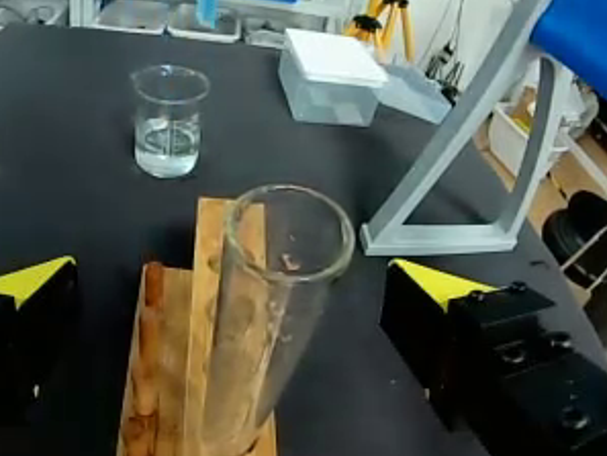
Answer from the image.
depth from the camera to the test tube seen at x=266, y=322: 7 cm
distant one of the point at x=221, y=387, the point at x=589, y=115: the point at x=589, y=115
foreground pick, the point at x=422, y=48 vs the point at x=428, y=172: the point at x=428, y=172
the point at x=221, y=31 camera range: 182 cm
